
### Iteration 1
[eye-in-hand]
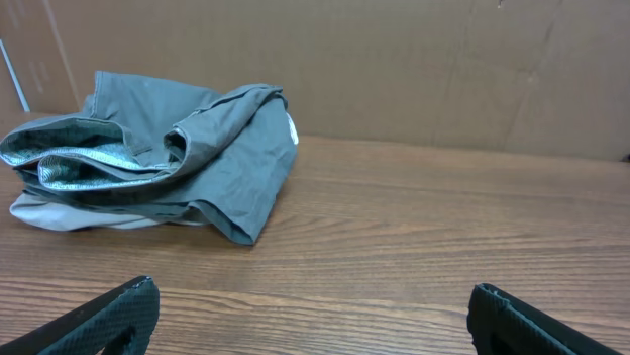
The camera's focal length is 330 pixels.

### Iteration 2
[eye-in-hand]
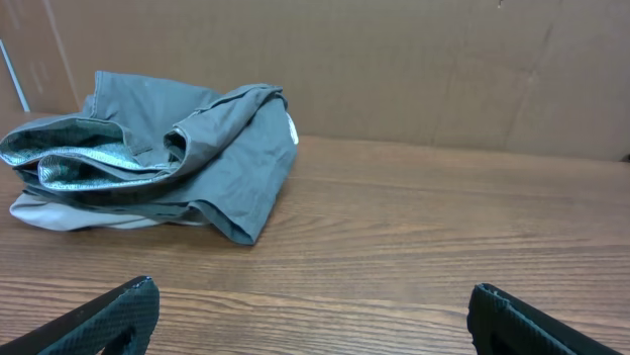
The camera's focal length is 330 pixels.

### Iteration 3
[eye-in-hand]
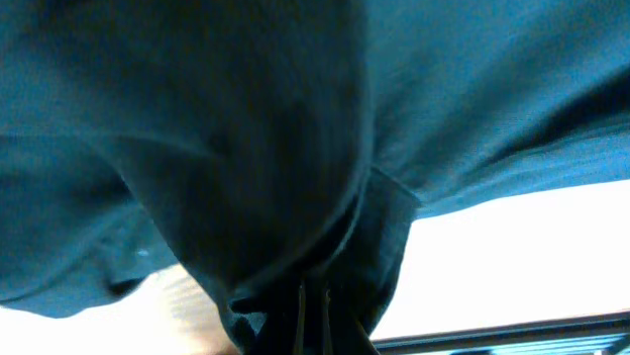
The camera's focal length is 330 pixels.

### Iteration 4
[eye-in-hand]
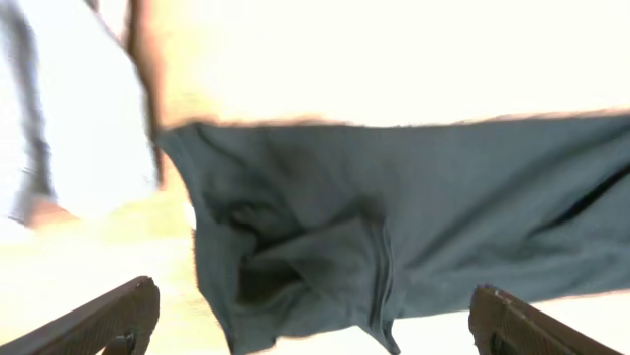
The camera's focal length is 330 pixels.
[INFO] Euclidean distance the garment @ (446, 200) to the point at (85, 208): 33.6 cm.
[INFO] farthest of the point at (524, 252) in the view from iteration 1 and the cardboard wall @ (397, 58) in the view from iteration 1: The cardboard wall @ (397, 58) in the view from iteration 1.
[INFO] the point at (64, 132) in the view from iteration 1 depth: 33.1 cm.
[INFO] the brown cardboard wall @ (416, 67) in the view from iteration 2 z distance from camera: 56.2 cm.
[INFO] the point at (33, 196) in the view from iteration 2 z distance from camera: 32.5 cm.
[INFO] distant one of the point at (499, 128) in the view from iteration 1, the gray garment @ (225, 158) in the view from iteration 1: The point at (499, 128) in the view from iteration 1.
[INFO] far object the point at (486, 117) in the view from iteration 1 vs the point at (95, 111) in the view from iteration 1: The point at (486, 117) in the view from iteration 1.
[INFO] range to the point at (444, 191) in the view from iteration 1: 48.2 cm.
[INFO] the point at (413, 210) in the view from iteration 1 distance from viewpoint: 43.3 cm.
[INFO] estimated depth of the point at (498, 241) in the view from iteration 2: 39.2 cm.
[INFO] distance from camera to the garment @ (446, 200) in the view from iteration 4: 32.6 cm.
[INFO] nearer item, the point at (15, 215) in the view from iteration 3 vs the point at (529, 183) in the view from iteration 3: The point at (15, 215) in the view from iteration 3.
